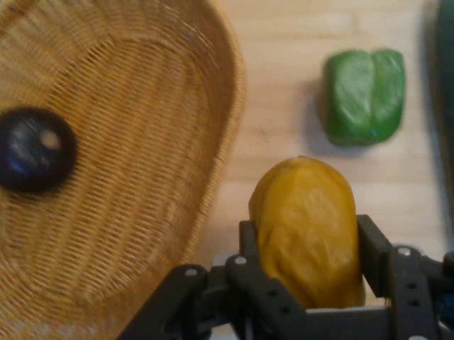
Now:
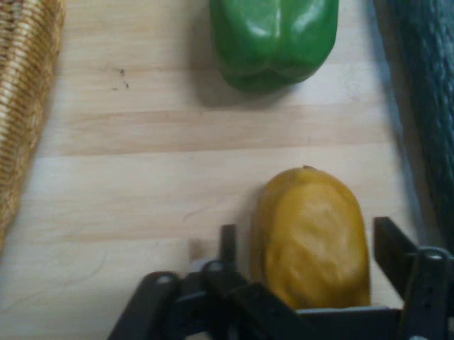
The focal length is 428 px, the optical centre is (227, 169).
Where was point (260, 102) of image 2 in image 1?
[350, 154]
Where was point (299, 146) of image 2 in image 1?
[373, 183]
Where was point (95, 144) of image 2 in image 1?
[246, 175]
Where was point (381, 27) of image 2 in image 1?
[432, 109]
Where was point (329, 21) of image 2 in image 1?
[396, 114]
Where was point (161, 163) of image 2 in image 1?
hidden
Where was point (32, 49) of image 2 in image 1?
[232, 128]
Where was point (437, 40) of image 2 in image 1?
out of view
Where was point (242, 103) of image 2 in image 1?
[338, 154]
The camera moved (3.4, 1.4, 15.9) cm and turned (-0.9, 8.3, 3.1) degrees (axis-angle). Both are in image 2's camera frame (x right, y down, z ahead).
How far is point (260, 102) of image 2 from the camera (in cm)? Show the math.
Same point in image 1: (350, 154)
Lens distortion: small
With the camera's turn undone = (350, 154) rotated by (0.9, -8.3, -3.1) degrees = (284, 143)
Parallax in y = 143 - 102 = 41 px
Pixels from centre = 143 - 169 = -26 px
Depth = (focal length * move down - pixels from centre * move ahead) / parallax = (428 * 1.4 - (-26) * 15.9) / 41 = (599.2 - (-413.4)) / 41 = 1012.6 / 41 = 24.7 cm
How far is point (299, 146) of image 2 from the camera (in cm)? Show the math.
Same point in image 1: (373, 183)
Lens distortion: small
With the camera's turn undone = (373, 183) rotated by (0.9, -8.3, -3.1) degrees = (307, 170)
Parallax in y = 170 - 146 = 24 px
Pixels from centre = 170 - 169 = 1 px
Depth = (focal length * move down - pixels from centre * move ahead) / parallax = (428 * 1.4 - 1 * 15.9) / 24 = (599.2 - 15.9) / 24 = 583.3 / 24 = 24.3 cm
